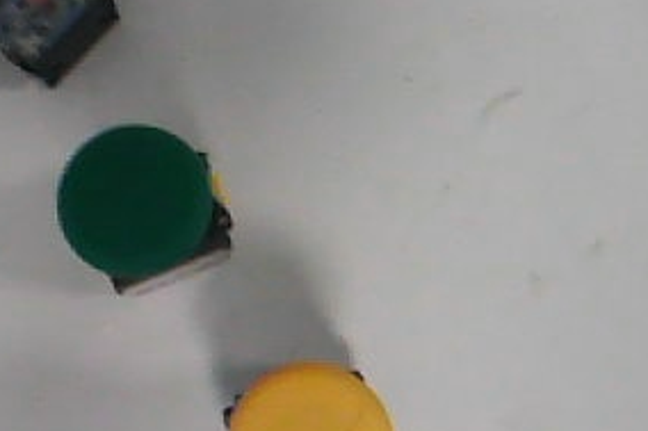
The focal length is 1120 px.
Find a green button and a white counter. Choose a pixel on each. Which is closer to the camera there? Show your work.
Green button: at (140, 206), depth ≈ 28.0 cm
White counter: at (614, 112), depth ≈ 33.8 cm
Depths: 28.0 < 33.8
Answer: green button
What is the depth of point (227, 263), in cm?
34.9
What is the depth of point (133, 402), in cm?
34.8
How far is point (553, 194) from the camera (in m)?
0.338
